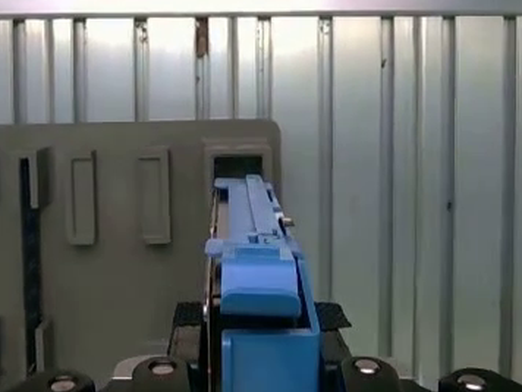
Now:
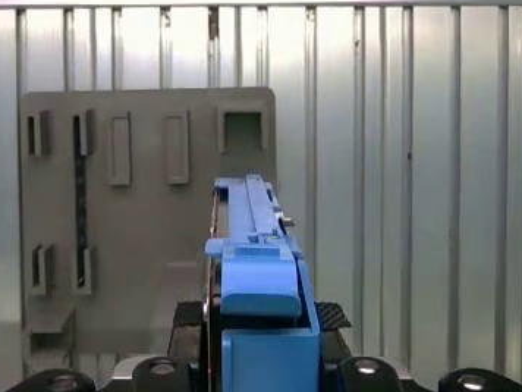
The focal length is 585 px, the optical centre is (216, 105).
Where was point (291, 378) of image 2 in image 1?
moved
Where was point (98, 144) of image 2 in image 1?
[55, 193]
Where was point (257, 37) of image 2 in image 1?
[257, 55]
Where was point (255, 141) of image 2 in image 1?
hidden
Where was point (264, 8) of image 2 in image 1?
[267, 18]
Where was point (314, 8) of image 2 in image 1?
[330, 18]
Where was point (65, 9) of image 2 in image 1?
[14, 20]
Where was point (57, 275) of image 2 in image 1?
[5, 356]
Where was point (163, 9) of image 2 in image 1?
[138, 20]
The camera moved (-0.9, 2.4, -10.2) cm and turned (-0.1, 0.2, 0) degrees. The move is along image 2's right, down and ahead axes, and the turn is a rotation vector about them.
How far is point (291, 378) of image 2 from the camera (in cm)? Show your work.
In image 1: it moved, so can't triangulate
Estimated depth ≈ 12.4 cm
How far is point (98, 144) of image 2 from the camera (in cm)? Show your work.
In image 1: (55, 193)
Lens distortion: small
With the camera's turn undone = (55, 193) rotated by (0.1, -0.2, 0) degrees = (53, 192)
Disparity in y = 192 - 144 = 48 px
Pixels from centre = 192 - 105 = 87 px
Depth = (focal length · move down - pixels from centre · move ahead) / disparity = (585 · 2.4 - 87 · (-10.2)) / 48 = (1404 - (-887.4)) / 48 = 2291.4 / 48 = 47.7 cm
